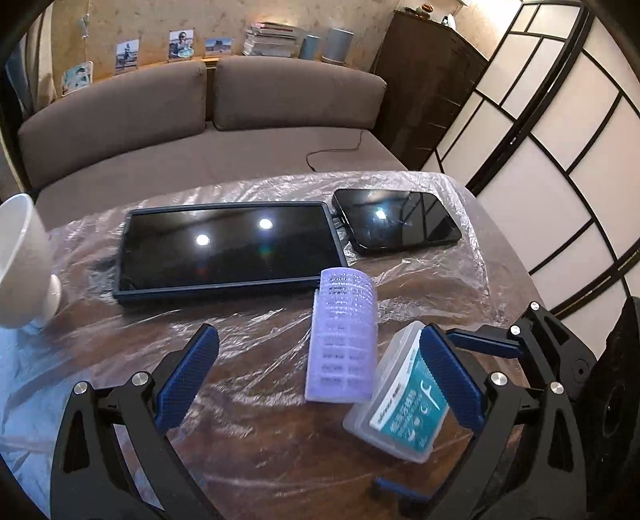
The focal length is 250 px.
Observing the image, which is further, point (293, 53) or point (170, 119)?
point (293, 53)

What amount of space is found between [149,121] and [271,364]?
3.576ft

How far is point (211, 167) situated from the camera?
82.6 centimetres

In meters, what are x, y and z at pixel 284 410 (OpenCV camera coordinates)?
(-0.019, 0.083, 0.117)

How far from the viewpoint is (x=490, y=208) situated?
852 millimetres

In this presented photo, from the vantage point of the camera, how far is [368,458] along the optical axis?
0.360 feet

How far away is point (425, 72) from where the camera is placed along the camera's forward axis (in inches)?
39.91

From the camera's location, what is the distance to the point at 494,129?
84.7cm

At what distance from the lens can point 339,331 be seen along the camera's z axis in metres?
0.112

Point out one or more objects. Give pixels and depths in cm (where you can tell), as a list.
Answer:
- lilac hair roller (342, 340): 11.0 cm
- dark tablet (227, 244): 14.9 cm
- brown sofa (199, 119): 85.9 cm
- clear dental floss box (400, 407)
- film-covered table (248, 431)
- white cup (20, 260)

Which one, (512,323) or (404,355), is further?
(512,323)

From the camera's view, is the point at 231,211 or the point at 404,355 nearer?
the point at 404,355

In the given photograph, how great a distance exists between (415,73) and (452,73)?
0.234 metres

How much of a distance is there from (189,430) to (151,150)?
1105mm

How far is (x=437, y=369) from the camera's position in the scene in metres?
0.086

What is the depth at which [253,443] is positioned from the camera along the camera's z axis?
0.102 meters

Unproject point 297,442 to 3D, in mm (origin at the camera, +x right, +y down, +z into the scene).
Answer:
(-11, 100, 108)

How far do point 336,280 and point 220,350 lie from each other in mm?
77
